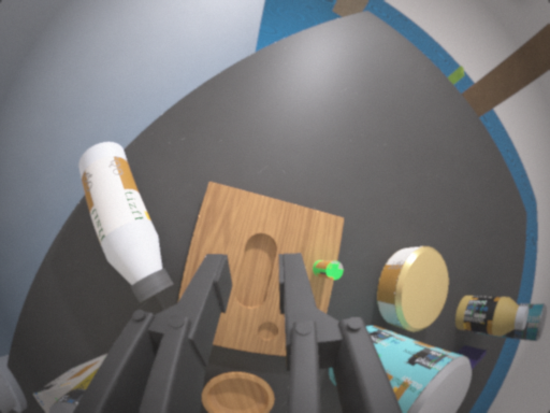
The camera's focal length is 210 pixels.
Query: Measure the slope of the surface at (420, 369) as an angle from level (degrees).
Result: 90°.
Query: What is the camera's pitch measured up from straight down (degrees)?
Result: 17°.
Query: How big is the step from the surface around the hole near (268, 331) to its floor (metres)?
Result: 0.003 m.
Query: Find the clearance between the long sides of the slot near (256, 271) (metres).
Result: 0.025 m.
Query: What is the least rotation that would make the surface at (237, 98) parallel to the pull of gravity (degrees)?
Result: 90°.
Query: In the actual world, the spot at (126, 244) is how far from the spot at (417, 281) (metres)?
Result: 0.232 m.
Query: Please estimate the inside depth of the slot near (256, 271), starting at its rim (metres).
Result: 0.006 m.
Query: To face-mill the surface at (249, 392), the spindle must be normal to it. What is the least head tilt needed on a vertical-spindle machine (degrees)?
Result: 0°.
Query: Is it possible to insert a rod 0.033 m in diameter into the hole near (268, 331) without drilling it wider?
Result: No.
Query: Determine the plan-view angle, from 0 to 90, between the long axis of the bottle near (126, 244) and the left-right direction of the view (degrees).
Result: 57°.
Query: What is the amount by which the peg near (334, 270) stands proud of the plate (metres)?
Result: 0.026 m.
